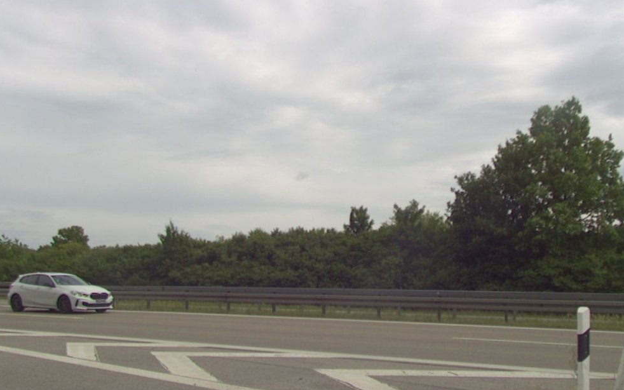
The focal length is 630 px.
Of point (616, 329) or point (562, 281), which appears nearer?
point (616, 329)

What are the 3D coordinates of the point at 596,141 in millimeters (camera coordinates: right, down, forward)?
(17501, -3094, 39840)

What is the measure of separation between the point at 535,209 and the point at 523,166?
9.98 feet

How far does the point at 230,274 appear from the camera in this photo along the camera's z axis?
46819 millimetres

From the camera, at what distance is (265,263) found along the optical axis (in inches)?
1822

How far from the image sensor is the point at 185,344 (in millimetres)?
12312

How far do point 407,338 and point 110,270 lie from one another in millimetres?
42602

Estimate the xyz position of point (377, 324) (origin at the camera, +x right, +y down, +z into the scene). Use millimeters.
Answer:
(1918, 3658, 18162)

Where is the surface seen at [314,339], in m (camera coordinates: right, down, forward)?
(0.06, 3.06, 13.59)

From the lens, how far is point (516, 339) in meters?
13.6

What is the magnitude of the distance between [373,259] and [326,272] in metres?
3.29

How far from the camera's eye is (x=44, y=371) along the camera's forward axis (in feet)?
29.7

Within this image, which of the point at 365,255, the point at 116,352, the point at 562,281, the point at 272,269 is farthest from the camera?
the point at 272,269

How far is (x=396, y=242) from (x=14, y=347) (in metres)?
32.4

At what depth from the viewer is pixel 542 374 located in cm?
853

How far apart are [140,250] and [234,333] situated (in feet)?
137

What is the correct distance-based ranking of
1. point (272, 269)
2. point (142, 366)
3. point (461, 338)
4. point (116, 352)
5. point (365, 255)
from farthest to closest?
point (272, 269) → point (365, 255) → point (461, 338) → point (116, 352) → point (142, 366)

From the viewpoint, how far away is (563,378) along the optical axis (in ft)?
27.2

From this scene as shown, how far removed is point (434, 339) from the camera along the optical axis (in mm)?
13366

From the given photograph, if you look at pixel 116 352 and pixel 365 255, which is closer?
pixel 116 352

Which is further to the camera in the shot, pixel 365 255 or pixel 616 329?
pixel 365 255

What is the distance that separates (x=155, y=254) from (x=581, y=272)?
32.8m

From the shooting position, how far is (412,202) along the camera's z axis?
146ft
